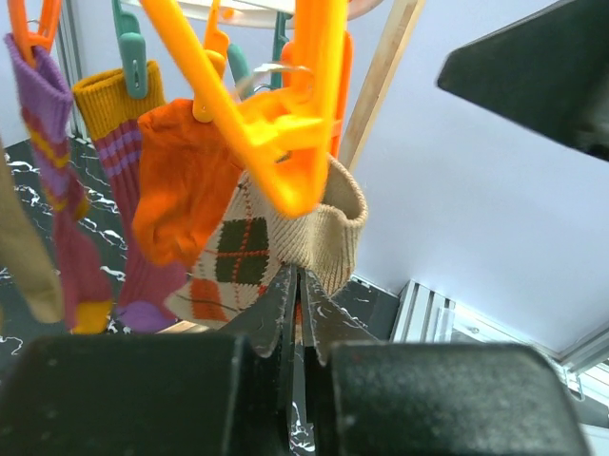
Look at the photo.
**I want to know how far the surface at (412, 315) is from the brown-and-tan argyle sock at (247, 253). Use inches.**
around 20.4 inches

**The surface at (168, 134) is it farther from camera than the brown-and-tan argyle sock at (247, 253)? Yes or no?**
yes

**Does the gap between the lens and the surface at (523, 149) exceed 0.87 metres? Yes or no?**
no

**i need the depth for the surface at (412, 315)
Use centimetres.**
around 61.6 centimetres

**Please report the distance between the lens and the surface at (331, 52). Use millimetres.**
around 93 millimetres

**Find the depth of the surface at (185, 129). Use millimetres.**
around 267 millimetres

